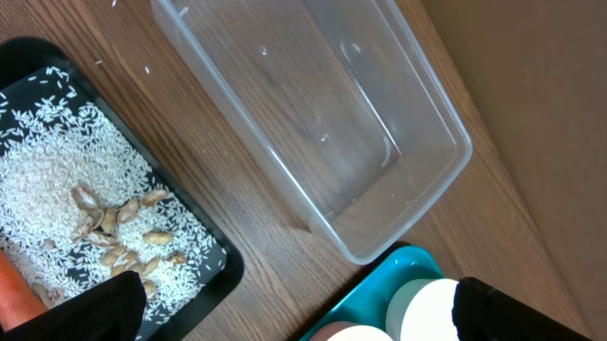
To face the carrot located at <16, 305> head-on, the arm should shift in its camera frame down.
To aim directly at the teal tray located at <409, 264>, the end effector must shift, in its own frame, down.
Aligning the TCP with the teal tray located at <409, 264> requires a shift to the right.
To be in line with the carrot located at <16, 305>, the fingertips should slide 22 cm to the left.
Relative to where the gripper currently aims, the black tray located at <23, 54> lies 22 cm to the left and 4 cm up.
